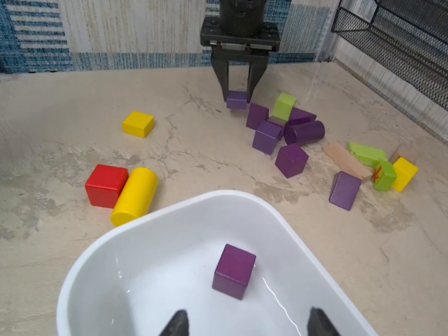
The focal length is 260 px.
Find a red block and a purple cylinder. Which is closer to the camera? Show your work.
Red block: at (107, 182), depth ≈ 25.8 cm
Purple cylinder: at (307, 133), depth ≈ 39.6 cm
Depths: 25.8 < 39.6
Closer: red block
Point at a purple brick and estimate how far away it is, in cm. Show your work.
Location: (234, 267)
Edges: (217, 265), (249, 278)
Apparent span = sqrt((249 - 217)^2 + (278 - 265)^2) = 35 px
Real span ≈ 2.9 cm
Depth = focal length * real span / apparent span = 260 * 2.9 / 35 = 21.5 cm
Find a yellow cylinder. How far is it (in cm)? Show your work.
Location: (135, 198)
Edges: (121, 192), (149, 205)
Apparent span = sqrt((149 - 121)^2 + (205 - 192)^2) = 31 px
Real span ≈ 2.9 cm
Depth = focal length * real span / apparent span = 260 * 2.9 / 31 = 24.3 cm
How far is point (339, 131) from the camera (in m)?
0.464
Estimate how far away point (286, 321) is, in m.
0.231
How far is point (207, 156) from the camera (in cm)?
35.6
